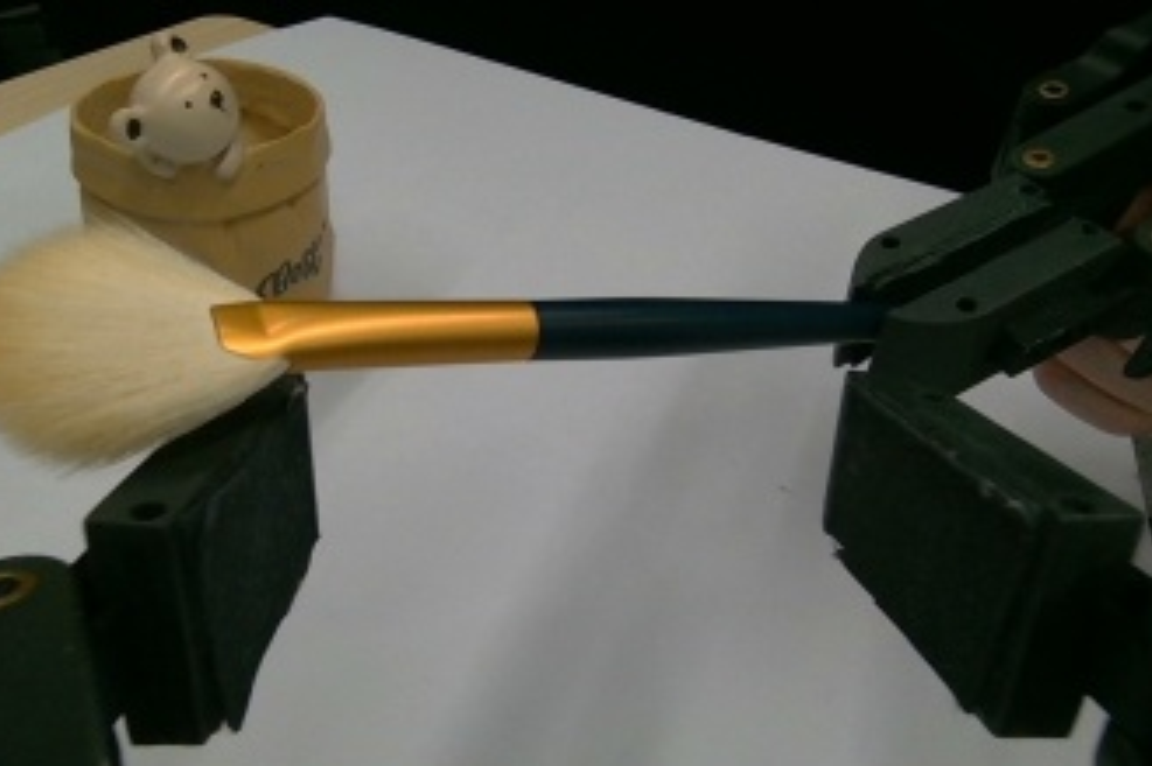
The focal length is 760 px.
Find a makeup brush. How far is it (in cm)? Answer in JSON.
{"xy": [113, 344], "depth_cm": 7.1}
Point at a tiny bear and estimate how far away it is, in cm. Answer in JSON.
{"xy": [176, 124], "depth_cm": 19.3}
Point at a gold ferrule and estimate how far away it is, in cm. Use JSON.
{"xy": [316, 334], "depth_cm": 7.7}
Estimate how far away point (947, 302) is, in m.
0.124
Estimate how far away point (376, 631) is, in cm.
20.0
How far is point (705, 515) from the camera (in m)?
0.244
